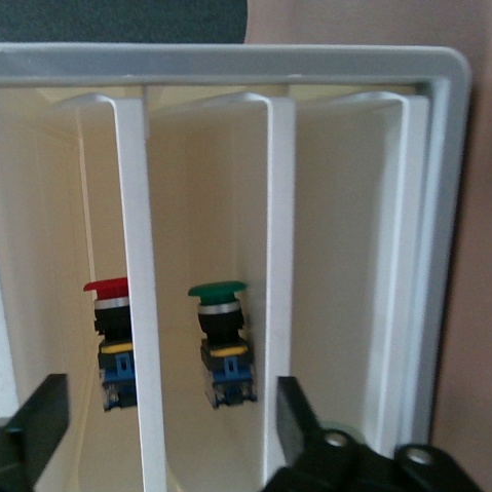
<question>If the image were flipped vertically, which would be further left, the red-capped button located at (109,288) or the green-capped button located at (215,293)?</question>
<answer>The red-capped button</answer>
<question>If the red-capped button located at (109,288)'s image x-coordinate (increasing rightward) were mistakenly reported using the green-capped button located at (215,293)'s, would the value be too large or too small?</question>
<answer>Too large</answer>
